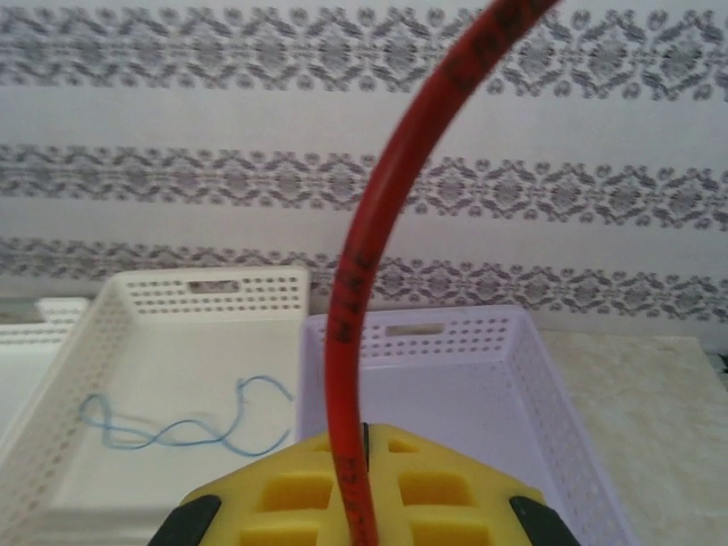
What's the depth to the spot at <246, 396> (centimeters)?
I'd estimate 51.5 centimeters.
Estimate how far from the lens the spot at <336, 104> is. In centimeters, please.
It's about 43.5 centimeters away.
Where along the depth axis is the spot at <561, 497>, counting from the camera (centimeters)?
Roughly 42.0 centimeters from the viewpoint.
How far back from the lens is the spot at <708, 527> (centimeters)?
Close to 40.5 centimeters.
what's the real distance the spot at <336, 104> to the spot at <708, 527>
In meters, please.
0.524 meters
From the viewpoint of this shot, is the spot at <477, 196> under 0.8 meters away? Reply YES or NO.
YES.
